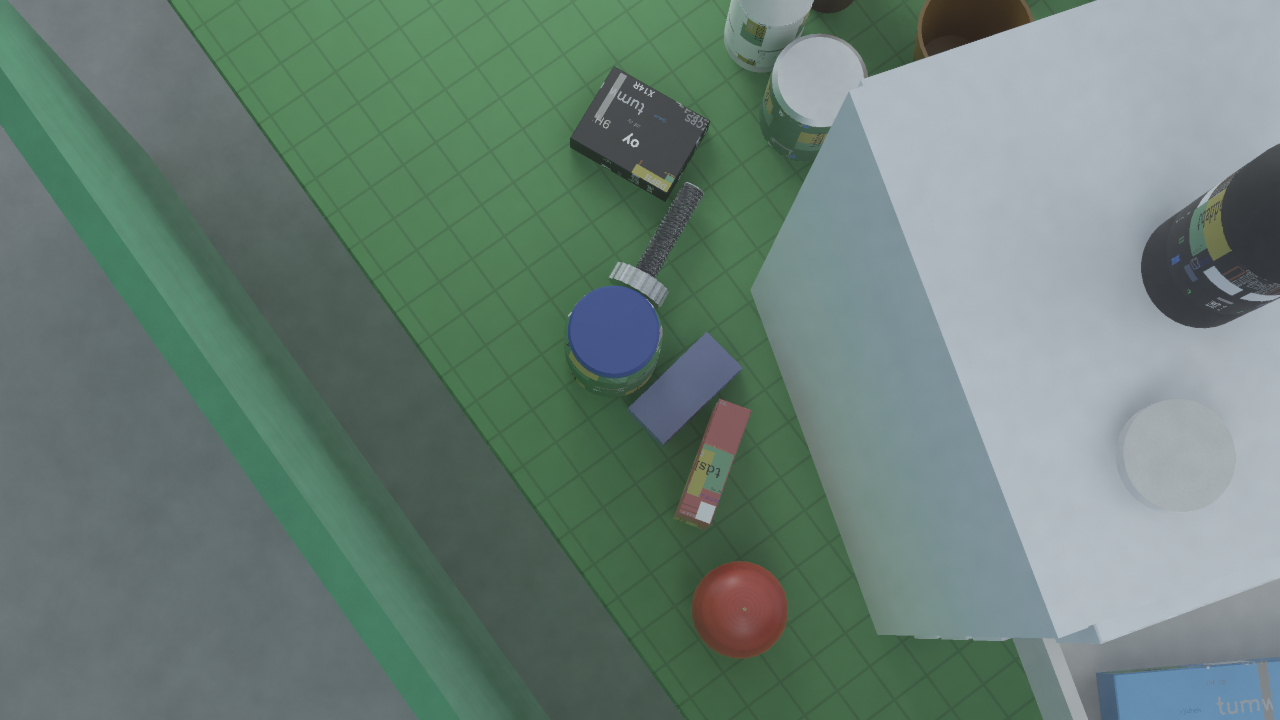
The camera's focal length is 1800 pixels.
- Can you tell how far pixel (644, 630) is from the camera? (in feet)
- around 4.6 feet
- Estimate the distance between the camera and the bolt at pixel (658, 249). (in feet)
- around 4.7 feet
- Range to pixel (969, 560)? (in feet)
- around 3.3 feet
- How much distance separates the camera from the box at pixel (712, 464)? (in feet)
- around 4.5 feet
